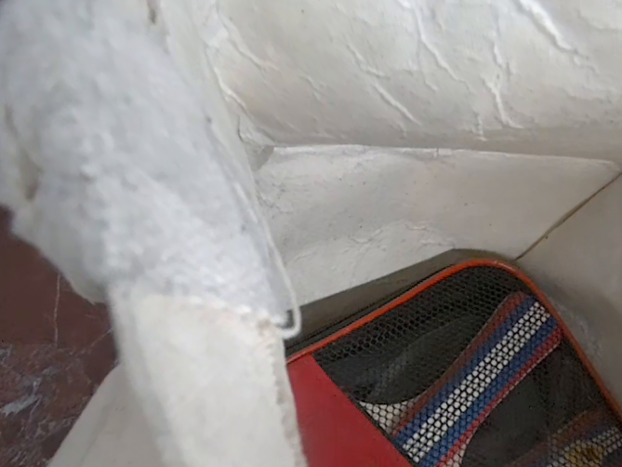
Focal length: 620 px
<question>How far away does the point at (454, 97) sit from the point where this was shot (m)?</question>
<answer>0.156 metres</answer>
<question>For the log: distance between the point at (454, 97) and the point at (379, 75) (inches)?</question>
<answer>0.8 inches</answer>
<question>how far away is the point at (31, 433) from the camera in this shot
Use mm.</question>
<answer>331 millimetres</answer>
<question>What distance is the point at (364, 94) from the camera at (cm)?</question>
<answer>15.6 centimetres</answer>
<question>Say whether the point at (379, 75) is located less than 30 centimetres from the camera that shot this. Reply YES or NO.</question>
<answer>YES</answer>
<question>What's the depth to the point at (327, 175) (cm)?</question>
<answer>20.9 centimetres</answer>
